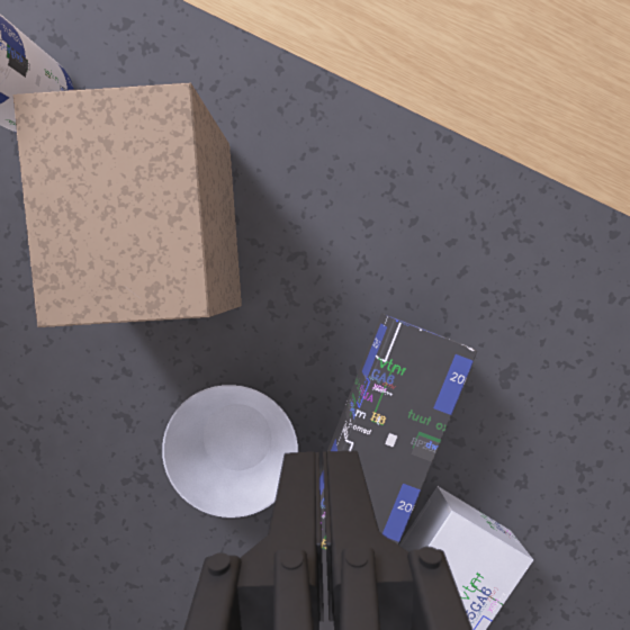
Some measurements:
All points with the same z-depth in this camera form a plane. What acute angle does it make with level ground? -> ~4 degrees
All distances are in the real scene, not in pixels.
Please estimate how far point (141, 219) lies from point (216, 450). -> ~17.4cm
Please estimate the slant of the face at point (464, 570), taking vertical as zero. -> ~90 degrees
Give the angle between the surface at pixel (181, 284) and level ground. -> ~0 degrees
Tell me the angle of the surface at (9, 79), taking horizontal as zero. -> ~90 degrees
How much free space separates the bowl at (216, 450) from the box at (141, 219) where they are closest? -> ~4.7cm
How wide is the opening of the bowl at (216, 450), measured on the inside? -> ~8.4cm
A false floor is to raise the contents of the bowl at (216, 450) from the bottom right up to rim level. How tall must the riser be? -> ~2.7cm
